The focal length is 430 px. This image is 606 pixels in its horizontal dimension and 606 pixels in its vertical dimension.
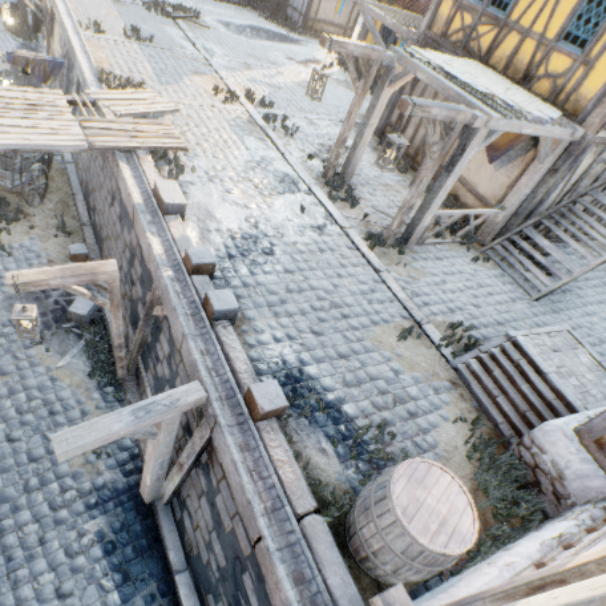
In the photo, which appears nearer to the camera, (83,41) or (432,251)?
(432,251)

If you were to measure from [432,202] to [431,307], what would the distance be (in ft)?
7.22

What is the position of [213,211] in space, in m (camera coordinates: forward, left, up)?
(8.42, 1.81, 1.80)

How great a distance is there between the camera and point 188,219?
796 centimetres

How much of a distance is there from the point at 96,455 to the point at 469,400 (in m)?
6.64

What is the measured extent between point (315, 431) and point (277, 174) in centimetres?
682

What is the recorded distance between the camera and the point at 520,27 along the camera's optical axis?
1047 cm

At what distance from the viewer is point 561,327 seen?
26.5 feet

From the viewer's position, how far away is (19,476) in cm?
679

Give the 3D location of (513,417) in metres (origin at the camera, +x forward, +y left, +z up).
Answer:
(6.73, -3.19, -1.77)

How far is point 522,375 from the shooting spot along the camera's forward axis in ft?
23.3

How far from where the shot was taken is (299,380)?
6132 millimetres

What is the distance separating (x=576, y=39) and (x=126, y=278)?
419 inches

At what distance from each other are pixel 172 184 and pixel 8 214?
600cm

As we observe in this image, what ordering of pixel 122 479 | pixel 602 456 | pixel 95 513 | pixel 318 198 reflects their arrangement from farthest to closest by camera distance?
pixel 318 198 > pixel 122 479 > pixel 95 513 > pixel 602 456

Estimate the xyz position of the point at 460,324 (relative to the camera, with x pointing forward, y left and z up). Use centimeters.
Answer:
(809, -286, -42)

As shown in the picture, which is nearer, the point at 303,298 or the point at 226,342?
the point at 226,342

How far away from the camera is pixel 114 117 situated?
30.8 feet

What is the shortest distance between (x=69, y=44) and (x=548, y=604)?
15696mm

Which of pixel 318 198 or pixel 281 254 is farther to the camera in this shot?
pixel 318 198

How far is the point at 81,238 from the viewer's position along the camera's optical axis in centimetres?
1131

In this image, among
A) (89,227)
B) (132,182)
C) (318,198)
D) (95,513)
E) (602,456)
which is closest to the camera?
(602,456)

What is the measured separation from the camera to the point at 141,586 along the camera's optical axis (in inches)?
246
